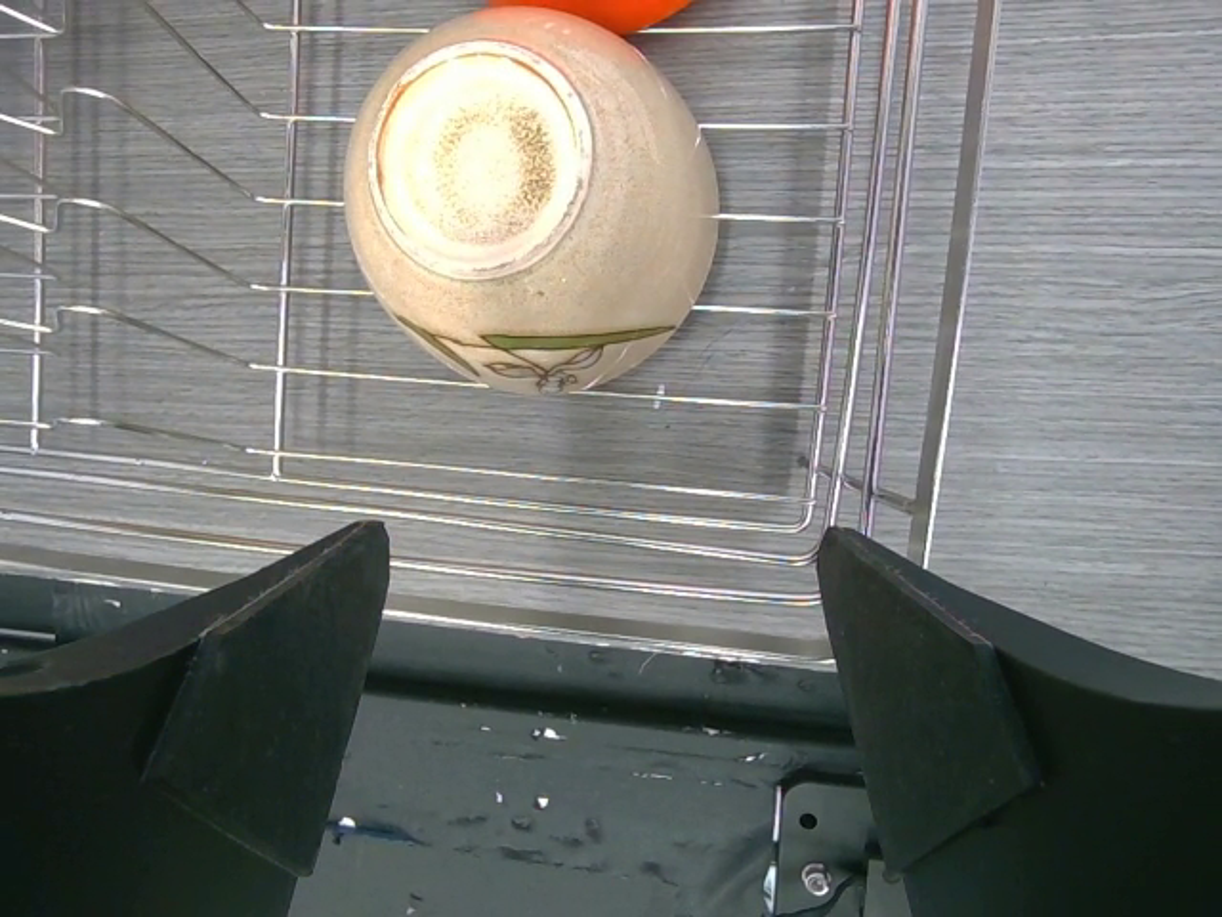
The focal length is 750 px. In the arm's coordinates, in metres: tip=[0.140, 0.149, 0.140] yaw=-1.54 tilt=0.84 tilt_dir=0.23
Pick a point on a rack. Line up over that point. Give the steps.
Rack: at (214, 400)
Going straight down, the gripper lands at: (682, 489)
Error right in the picture ≈ -0.194 m
Error up in the picture ≈ 0.033 m
Picture right, in the arm's axes = (cos(yaw), sin(yaw)) = (cos(-1.54), sin(-1.54)) = (0.031, -1.000)
Picture up, in the arm's axes = (-sin(yaw), cos(yaw)) = (1.000, 0.031)
Move = error right × picture right + error up × picture up = -0.194 × (0.031, -1.000) + 0.033 × (1.000, 0.031) = (0.027, 0.195) m
New position = tip + move = (0.140, 0.149) + (0.027, 0.195) = (0.167, 0.344) m
Distance to move = √(0.027² + 0.195²) = 0.197 m
Lined up before moving (within 0.02 m)? 0.197 ≥ 0.02, so no
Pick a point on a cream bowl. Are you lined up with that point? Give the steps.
Cream bowl: at (531, 180)
Going straight down, the gripper lands at: (682, 489)
Error right in the picture ≈ -0.026 m
Error up in the picture ≈ 0.085 m
Picture right, in the arm's axes = (cos(yaw), sin(yaw)) = (cos(-1.54), sin(-1.54)) = (0.031, -1.000)
Picture up, in the arm's axes = (-sin(yaw), cos(yaw)) = (1.000, 0.031)
Move = error right × picture right + error up × picture up = -0.026 × (0.031, -1.000) + 0.085 × (1.000, 0.031) = (0.084, 0.029) m
New position = tip + move = (0.140, 0.149) + (0.084, 0.029) = (0.224, 0.178) m
Distance to move = √(0.084² + 0.029²) = 0.089 m
Lined up (within 0.02 m)? 0.089 ≥ 0.02, so no
